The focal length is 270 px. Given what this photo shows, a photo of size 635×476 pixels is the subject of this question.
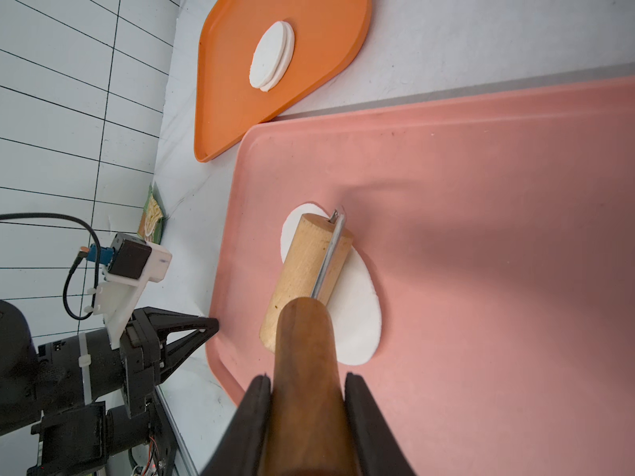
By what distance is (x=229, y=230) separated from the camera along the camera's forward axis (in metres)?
0.315

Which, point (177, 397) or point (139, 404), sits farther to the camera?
point (177, 397)

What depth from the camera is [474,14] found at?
15.7cm

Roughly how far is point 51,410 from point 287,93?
0.323 m

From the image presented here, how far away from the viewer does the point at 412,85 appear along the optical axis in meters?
0.179

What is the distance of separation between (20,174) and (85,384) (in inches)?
19.42

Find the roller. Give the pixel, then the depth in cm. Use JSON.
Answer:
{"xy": [305, 264], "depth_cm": 17.3}

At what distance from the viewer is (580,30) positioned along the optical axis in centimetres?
12.6

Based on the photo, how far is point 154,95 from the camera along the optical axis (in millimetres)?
596

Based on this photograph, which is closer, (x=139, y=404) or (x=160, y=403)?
(x=139, y=404)

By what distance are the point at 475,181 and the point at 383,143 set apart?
0.066 m

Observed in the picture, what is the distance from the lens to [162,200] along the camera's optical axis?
0.522 metres

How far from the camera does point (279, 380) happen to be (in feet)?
0.259

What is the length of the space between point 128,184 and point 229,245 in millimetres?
447

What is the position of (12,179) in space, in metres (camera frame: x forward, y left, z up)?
(0.473, 0.557, 0.100)

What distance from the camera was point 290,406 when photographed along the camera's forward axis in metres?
0.068

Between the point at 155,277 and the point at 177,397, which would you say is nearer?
the point at 155,277

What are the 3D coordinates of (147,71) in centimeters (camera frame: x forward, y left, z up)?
(57.9, 37.4, 34.2)
